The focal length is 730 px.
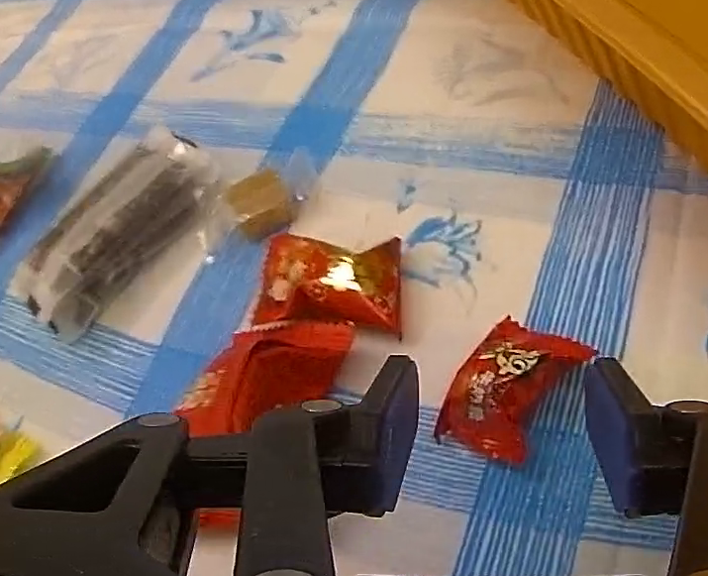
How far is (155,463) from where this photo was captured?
0.281ft

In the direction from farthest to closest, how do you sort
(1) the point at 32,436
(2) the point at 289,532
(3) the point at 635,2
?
(3) the point at 635,2
(1) the point at 32,436
(2) the point at 289,532

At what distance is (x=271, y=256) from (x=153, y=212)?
5.6 cm

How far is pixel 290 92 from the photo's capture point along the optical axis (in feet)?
0.988

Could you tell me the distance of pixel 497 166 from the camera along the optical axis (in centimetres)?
24.2

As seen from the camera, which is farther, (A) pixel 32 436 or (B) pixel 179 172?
(B) pixel 179 172

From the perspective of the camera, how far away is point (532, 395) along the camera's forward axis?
0.181m

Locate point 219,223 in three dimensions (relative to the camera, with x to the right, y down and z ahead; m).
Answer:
(-0.049, -0.022, 0.268)

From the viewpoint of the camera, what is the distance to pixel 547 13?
0.242 meters

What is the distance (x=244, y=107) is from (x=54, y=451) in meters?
0.158

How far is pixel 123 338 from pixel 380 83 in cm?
13.9

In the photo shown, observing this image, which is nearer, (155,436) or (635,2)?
(155,436)

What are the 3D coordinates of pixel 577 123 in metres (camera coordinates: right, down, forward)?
(0.076, -0.056, 0.243)

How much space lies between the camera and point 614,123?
0.778 feet

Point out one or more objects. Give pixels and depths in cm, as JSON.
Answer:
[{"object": "bigger red packet", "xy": [264, 380], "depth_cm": 19.6}, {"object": "small red candy", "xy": [507, 390], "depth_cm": 17.8}]

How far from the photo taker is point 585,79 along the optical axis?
0.253 meters

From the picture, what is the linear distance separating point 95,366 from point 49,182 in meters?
0.114

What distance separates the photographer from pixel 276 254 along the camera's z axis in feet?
0.762
